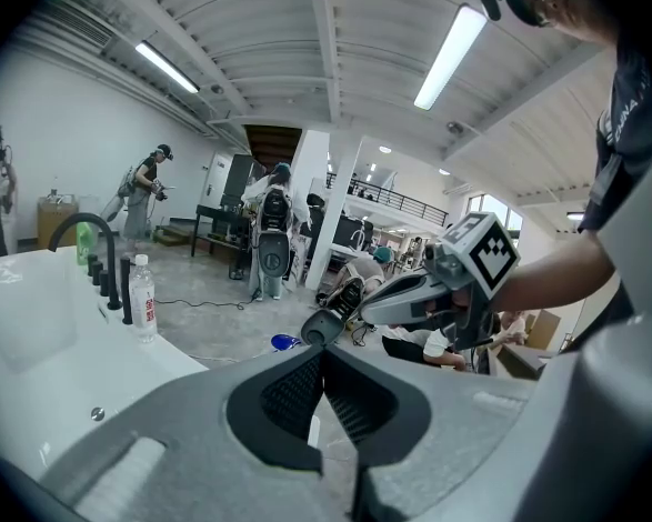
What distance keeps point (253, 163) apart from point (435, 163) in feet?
11.013

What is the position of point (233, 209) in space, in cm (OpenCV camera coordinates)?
(-168.9, -95.5, 280.5)

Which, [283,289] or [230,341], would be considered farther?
[283,289]

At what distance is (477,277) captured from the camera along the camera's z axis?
133 millimetres

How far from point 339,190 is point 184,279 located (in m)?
2.500

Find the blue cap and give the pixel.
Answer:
(286, 342)

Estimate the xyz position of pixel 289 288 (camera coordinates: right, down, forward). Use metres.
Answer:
(-0.529, 0.393, 2.377)

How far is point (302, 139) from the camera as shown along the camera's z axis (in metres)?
2.666

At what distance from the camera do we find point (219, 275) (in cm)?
214.3

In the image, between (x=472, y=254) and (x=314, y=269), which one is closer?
(x=472, y=254)

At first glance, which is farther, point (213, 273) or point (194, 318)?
point (213, 273)

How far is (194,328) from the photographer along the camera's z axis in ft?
3.609

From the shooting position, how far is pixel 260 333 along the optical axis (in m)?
1.352

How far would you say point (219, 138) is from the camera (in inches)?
129.67

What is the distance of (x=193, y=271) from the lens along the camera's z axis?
1.978 metres

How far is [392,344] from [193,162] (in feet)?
17.612

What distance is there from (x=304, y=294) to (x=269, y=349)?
127.9 centimetres

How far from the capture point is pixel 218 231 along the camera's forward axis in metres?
2.856
